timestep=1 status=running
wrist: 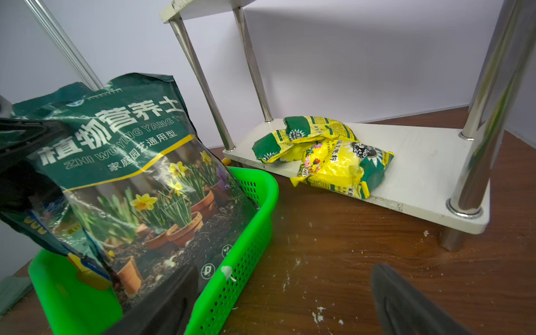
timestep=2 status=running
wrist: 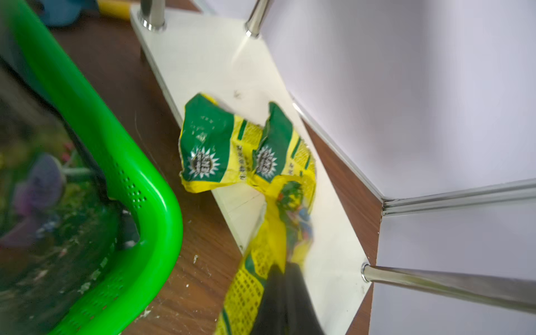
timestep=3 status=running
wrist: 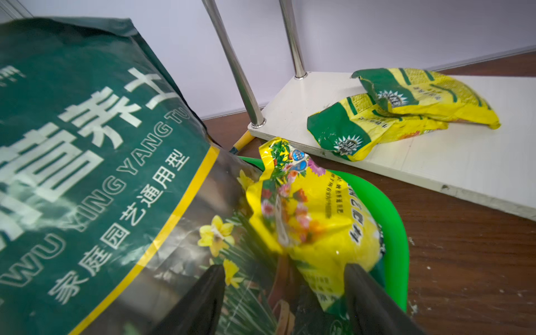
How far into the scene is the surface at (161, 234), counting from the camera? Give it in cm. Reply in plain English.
The camera sees the surface at (161, 234) at a depth of 11.6 cm.

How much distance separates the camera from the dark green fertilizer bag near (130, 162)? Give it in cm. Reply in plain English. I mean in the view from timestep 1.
The photo places the dark green fertilizer bag near (130, 162) at a depth of 24.0 cm.

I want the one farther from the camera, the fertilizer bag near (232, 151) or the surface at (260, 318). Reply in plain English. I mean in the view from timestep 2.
From the camera's viewpoint, the farther of the fertilizer bag near (232, 151) and the surface at (260, 318) is the fertilizer bag near (232, 151).

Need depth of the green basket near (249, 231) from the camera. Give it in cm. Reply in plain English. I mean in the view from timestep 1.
The green basket near (249, 231) sits 23.4 cm from the camera.

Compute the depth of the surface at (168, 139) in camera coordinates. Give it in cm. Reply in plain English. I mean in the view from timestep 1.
The surface at (168, 139) lies at roughly 27.0 cm from the camera.

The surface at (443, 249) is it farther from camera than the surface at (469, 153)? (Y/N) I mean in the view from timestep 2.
Y.

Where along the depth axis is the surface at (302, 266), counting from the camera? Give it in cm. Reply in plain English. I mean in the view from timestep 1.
In camera coordinates, the surface at (302, 266) has a depth of 28.2 cm.

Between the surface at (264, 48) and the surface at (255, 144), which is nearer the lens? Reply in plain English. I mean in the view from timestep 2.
In the depth comparison of the surface at (255, 144) and the surface at (264, 48), the closer one is the surface at (255, 144).

